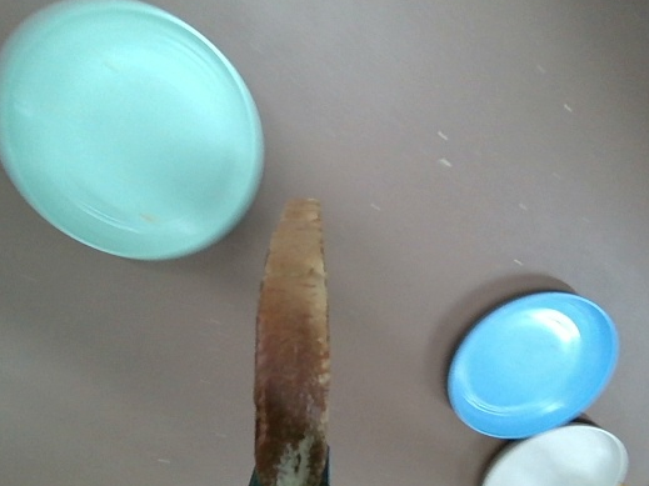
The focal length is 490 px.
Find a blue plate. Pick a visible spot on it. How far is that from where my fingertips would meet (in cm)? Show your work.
Where the fingertips would meet: at (294, 472), depth ≈ 16.4 cm
Blue plate: at (538, 359), depth ≈ 56.5 cm
Ahead = object depth − fingertip depth = 56.5 − 16.4 = 40.1 cm
Right of the fingertips ≈ 26.1 cm
Down from the fingertips ≈ 2.0 cm
Straight-line distance = √(ahead² + right² + down²) = √(40.1² + 26.1² + 2.0²) = 47.9 cm
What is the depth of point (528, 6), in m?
0.399
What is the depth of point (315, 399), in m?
0.118
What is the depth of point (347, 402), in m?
0.564
